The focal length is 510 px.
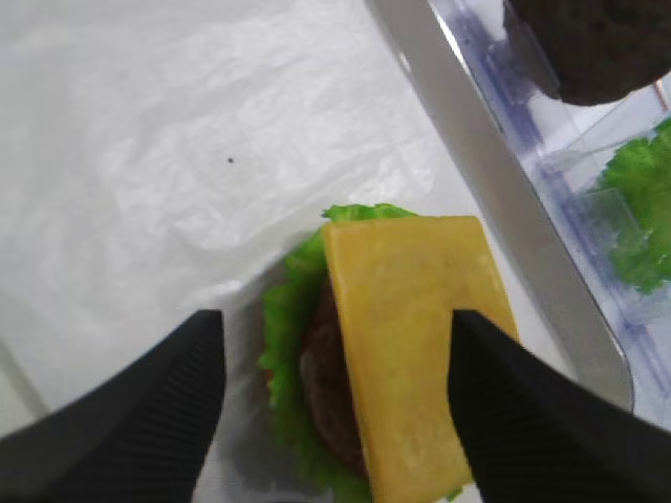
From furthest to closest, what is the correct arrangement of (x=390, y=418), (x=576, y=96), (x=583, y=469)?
(x=576, y=96)
(x=390, y=418)
(x=583, y=469)

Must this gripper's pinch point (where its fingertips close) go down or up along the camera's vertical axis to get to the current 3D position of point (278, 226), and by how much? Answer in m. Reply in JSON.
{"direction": "up", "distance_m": 0.028}

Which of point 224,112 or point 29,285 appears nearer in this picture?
point 29,285

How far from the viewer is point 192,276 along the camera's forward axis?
0.611 feet

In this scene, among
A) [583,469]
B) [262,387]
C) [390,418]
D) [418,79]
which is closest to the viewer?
[583,469]

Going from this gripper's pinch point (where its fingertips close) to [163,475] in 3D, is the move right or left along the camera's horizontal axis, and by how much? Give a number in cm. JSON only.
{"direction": "left", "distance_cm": 2.9}

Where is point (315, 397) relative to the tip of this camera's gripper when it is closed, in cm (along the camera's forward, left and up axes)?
(4.2, 0.8, -2.6)

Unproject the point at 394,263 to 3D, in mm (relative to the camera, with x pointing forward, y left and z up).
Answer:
(175, -20, -12)

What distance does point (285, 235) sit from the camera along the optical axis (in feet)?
0.680

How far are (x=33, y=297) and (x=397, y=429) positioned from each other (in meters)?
0.121

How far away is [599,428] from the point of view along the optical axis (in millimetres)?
70

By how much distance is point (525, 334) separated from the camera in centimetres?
26.3

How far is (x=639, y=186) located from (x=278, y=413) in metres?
0.241

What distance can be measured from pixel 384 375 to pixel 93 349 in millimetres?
94

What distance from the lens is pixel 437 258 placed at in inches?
7.42

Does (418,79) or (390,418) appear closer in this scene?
(390,418)

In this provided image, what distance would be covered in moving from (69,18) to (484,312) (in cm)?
18.5

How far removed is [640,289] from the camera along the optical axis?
30.6 cm

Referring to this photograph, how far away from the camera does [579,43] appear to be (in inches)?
10.53

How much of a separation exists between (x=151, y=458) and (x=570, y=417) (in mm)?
61

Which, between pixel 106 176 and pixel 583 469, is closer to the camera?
pixel 583 469

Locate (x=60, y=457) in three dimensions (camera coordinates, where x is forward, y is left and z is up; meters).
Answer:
(0.061, 0.033, -0.027)

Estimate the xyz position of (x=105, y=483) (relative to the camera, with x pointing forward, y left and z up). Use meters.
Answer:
(0.061, 0.027, -0.030)

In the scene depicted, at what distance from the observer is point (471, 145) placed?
0.848ft

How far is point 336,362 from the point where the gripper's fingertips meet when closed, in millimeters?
42

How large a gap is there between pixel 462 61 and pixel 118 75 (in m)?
0.154

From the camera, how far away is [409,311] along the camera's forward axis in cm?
17.4
